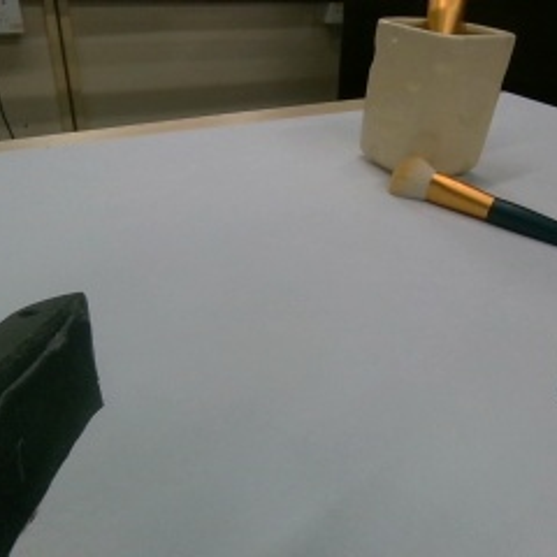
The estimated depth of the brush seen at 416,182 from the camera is 14.5 in.
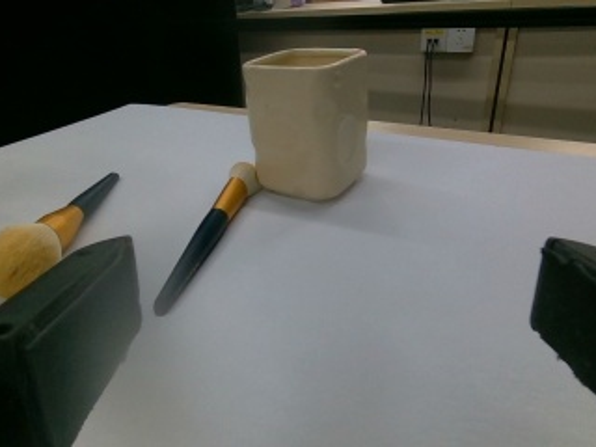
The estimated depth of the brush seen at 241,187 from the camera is 13.4 in.
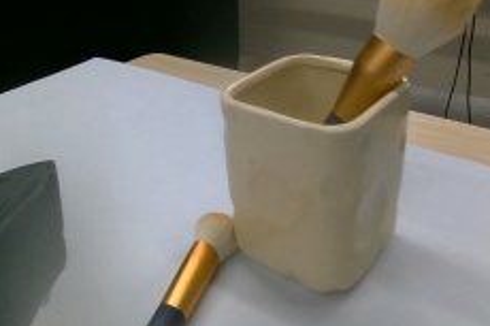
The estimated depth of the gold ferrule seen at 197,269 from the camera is 10.3 in.
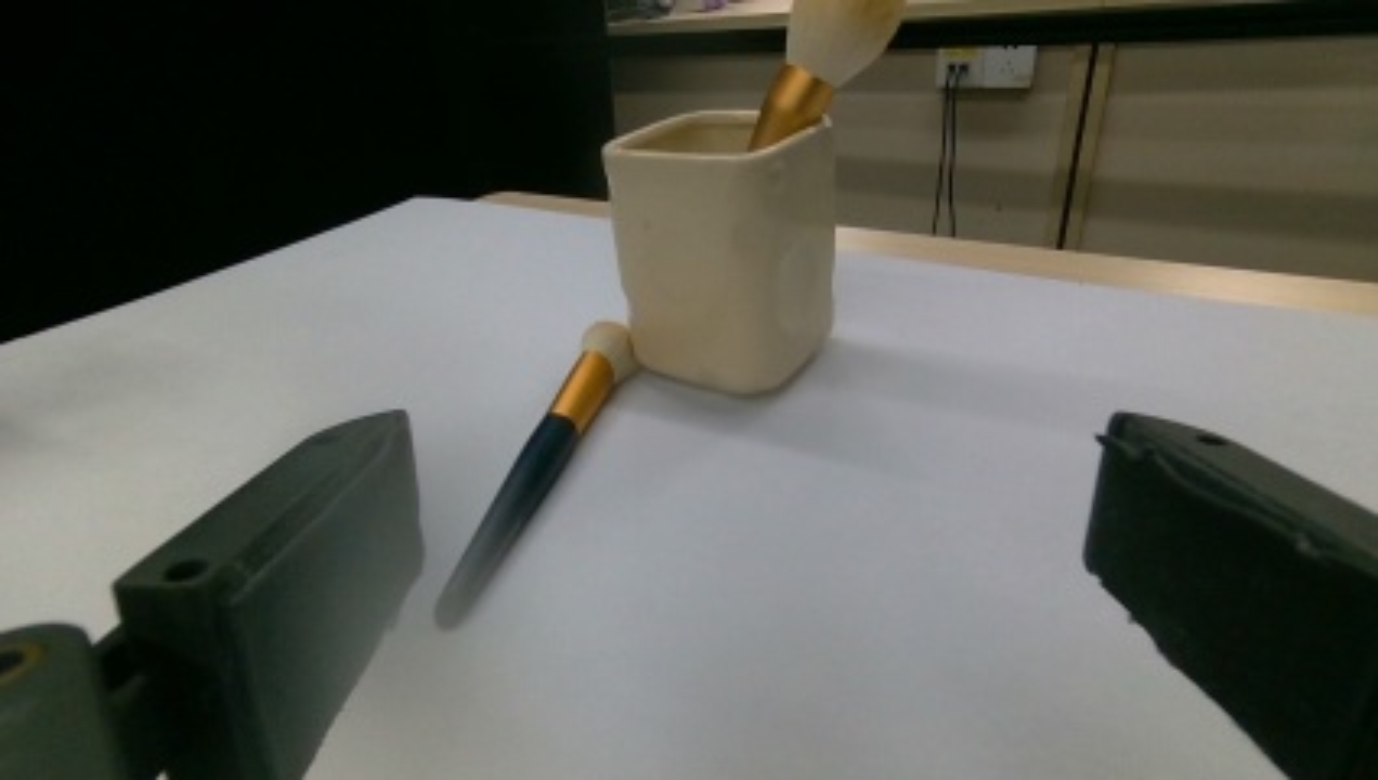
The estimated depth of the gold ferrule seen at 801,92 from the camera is 11.3 in.
